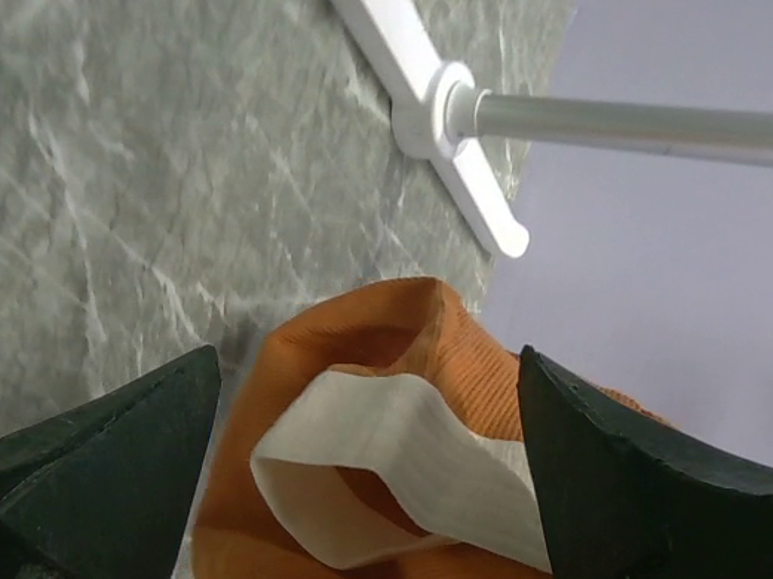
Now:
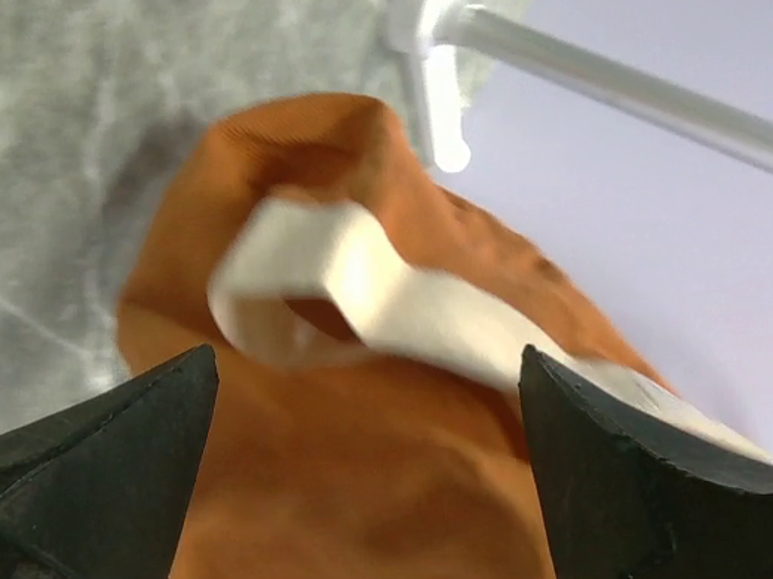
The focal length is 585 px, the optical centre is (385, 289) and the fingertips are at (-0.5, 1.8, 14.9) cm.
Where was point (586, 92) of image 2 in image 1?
[631, 148]
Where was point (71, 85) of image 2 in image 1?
[50, 318]
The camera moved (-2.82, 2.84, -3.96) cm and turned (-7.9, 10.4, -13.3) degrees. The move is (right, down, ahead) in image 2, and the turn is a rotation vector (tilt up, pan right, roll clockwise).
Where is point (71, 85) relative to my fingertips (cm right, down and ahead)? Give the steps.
Match in image 1: (50, 318)
Lens distortion: small
Without the rotation = (50, 318) rotated by (7.9, -10.4, 13.3) degrees = (-101, 133)
Parallax in x = -101 − 71 = -172 px
Pixels from centre = -101 − 385 = -486 px
Depth = (focal length × move right − pixels from centre × move ahead) / parallax = (585 × (-2.82) − (-486) × (-3.96)) / (-172) = (-1649.7 − 1924.56) / (-172) = -3574.26 / (-172) = 20.8 cm
Right of the camera = (x − centre x) × depth / focal length = (71 − 385) × 20.8 / 585 = -11.2 cm
Down from the camera = (y − centre y) × depth / focal length = (85 − 289) × 20.8 / 585 = -7.3 cm
From the fingertips = (right, down, depth) − fingertips = (-11.2, -7.3, 20.8) − (-0.5, 1.8, 14.9) = (-10.7, -9.1, 5.9) cm
Between the fingers? no
